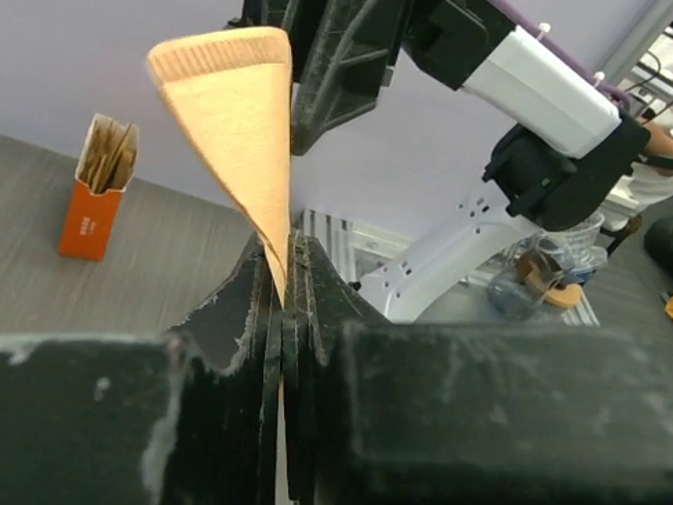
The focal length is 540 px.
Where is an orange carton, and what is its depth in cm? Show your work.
Pixel: (105, 170)
Opposite edges: (75, 257), (120, 123)
Size in pixels = √((120 − 75)² + (257 − 123)²) = 141 px
Real size ≈ 18.0 cm
Depth = focal length × real size ÷ size in pixels = 540 × 18.0 ÷ 141 = 68.9 cm
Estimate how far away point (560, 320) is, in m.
0.962
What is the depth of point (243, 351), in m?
0.067
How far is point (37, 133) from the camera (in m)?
0.854
